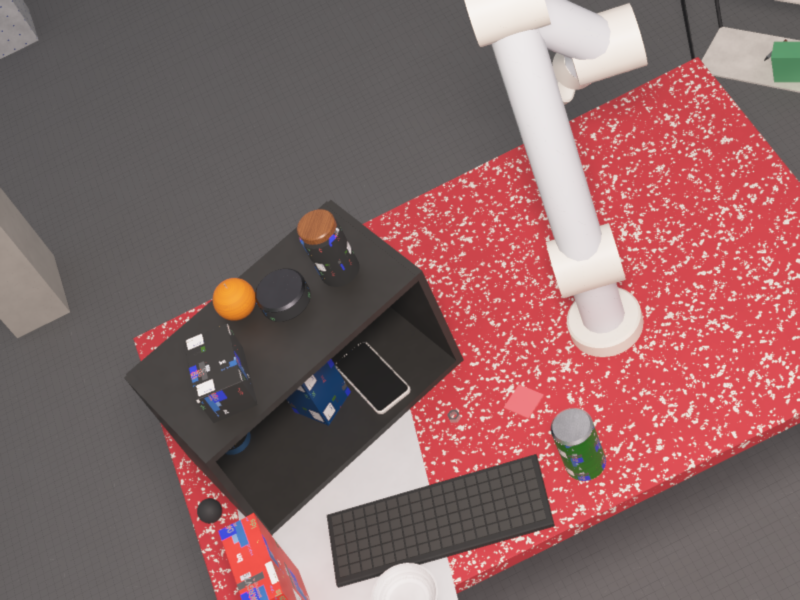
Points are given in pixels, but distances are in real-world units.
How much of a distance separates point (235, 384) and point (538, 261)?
65.7 centimetres

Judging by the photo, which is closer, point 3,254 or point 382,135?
point 3,254

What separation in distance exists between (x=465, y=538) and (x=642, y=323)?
47.1cm

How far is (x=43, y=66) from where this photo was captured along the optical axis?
466.1 centimetres

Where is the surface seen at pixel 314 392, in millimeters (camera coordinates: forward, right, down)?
(2422, -142, 153)

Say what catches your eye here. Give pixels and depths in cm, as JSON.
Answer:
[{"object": "can", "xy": [578, 444], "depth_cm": 220.8}, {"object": "keyboard", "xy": [439, 520], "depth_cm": 231.6}]

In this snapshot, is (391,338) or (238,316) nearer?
(238,316)

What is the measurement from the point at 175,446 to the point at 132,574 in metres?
0.982

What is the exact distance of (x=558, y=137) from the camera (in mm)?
2123

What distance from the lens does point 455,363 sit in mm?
2493

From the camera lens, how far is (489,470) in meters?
2.346

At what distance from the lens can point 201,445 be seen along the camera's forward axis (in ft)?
7.311

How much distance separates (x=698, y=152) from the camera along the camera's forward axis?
261.8cm

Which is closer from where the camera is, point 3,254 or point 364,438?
point 364,438

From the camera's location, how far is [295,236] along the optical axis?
2422 millimetres

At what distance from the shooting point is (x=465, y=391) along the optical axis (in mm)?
2466

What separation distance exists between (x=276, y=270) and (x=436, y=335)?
1.018 ft

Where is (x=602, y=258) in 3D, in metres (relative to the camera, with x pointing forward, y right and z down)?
(2.263, 0.313, -0.064)
